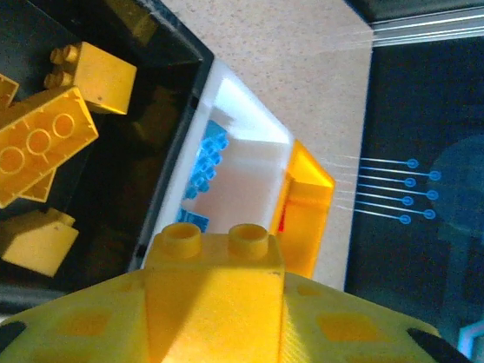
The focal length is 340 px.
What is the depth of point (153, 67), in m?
0.22
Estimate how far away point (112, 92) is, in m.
0.20
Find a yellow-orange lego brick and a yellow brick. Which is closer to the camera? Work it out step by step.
Yellow-orange lego brick: pixel (16, 148), depth ≈ 15.5 cm
Yellow brick: pixel (214, 286), depth ≈ 7.5 cm
Compare the depths: 7.5 < 15.5
Closer to the camera: yellow brick
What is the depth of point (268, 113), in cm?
26.0
